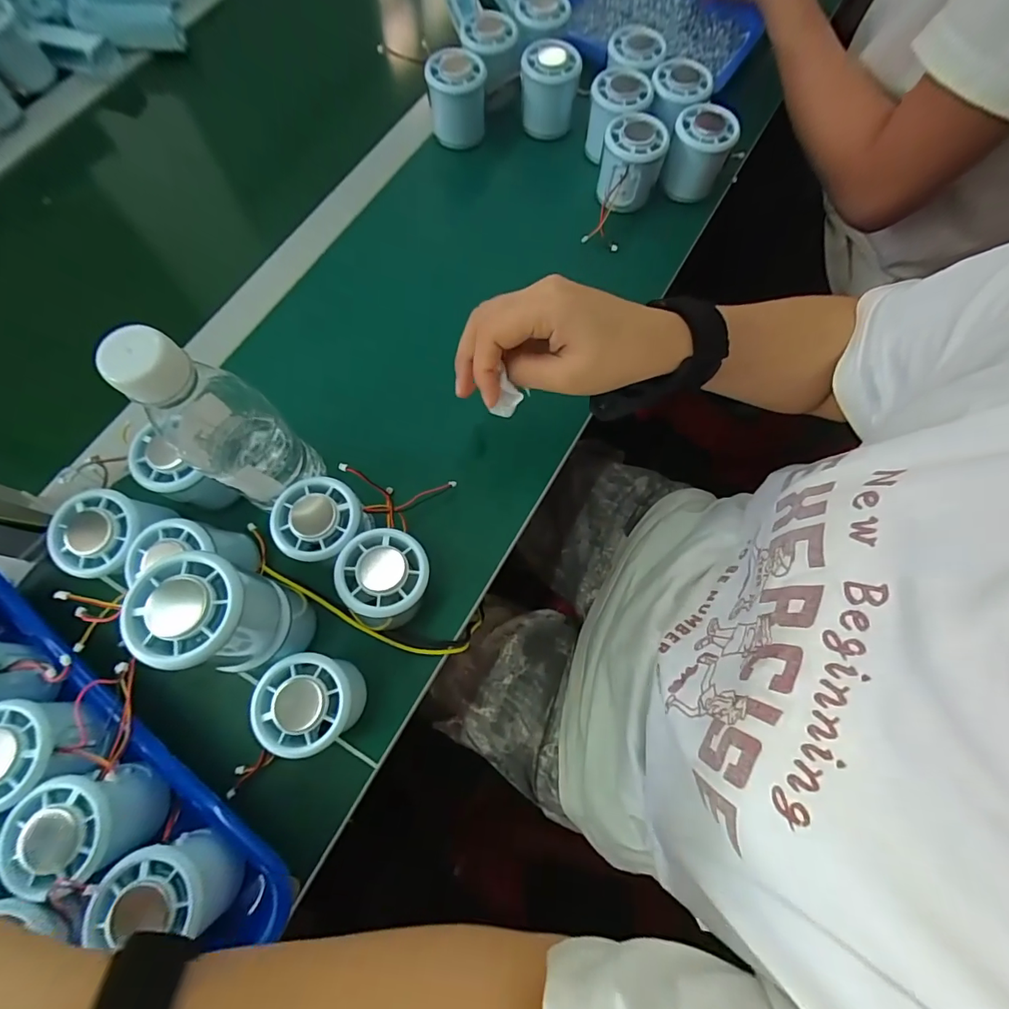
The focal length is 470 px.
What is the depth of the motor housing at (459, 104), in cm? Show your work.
Endpoints: (455, 47), (455, 150)
Physical size: about 10.5 cm
Size in the image = 150 - 47 = 103 px
Depth = focal length * physical size / size in the image = 470 * 10.5 / 103 = 47.9 cm
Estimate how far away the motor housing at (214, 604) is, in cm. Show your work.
Endpoints: (120, 611), (290, 611)
Physical size: about 9.4 cm
Size in the image = 290 - 120 = 170 px
Depth = focal length * physical size / size in the image = 470 * 9.4 / 170 = 26.0 cm
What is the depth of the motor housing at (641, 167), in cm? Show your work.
Endpoints: (646, 113), (614, 212)
Physical size: about 9.9 cm
Size in the image = sqrt((646 - 614)^2 + (212 - 113)^2) = 104 px
Depth = focal length * physical size / size in the image = 470 * 9.9 / 104 = 44.7 cm
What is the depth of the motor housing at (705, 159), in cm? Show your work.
Endpoints: (715, 104), (683, 203)
Physical size: about 10.0 cm
Size in the image = sqrt((715 - 683)^2 + (203 - 104)^2) = 104 px
Depth = focal length * physical size / size in the image = 470 * 10.0 / 104 = 45.2 cm
